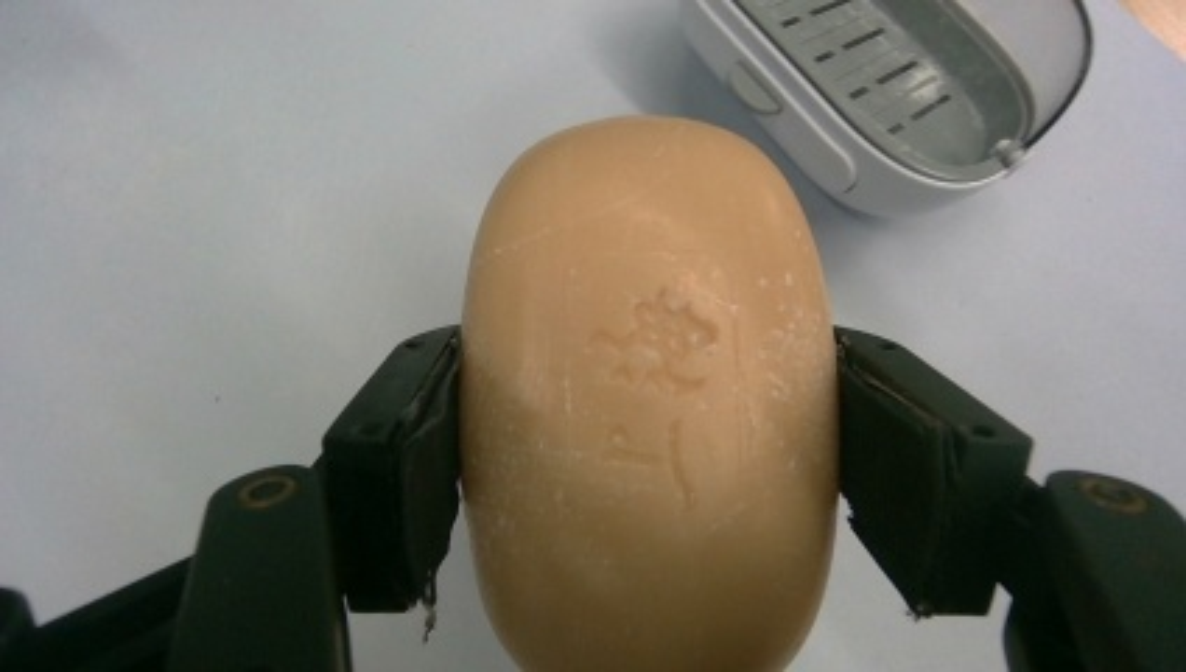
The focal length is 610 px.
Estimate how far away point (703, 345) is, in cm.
7.3
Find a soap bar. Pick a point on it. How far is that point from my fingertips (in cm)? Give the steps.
Where the fingertips would meet: at (640, 371), depth ≈ 11.2 cm
Soap bar: at (647, 348), depth ≈ 7.2 cm
Forward = object depth - fingertip depth = 7.2 - 11.2 = -4.0 cm
Right of the fingertips ≈ -0.2 cm
Down from the fingertips ≈ -0.5 cm
Distance = √(forward² + right² + down²) = √((-4.0)² + (-0.2)² + (-0.5)²) = 4.0 cm
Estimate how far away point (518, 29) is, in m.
0.23
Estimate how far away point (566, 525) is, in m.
0.07
